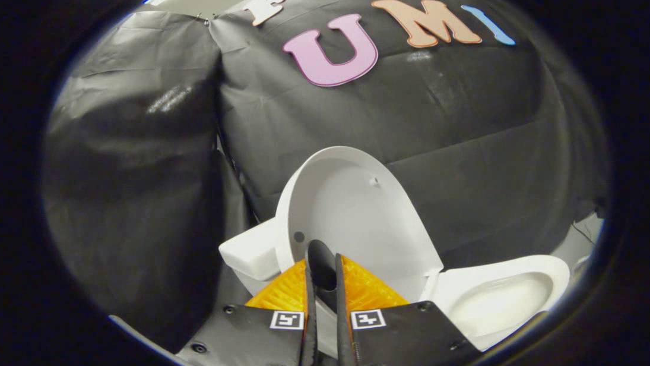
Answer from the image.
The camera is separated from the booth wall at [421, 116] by four hundred seventy-seven millimetres.
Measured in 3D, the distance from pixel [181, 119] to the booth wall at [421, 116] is seven hundred twenty-two millimetres.
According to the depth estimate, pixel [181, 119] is four hundred fifty-four millimetres from the camera.
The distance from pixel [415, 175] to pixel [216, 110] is seven hundred seventy-eight millimetres.
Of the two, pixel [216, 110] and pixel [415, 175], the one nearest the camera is pixel [415, 175].
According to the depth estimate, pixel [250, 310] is sixty-four millimetres from the camera.
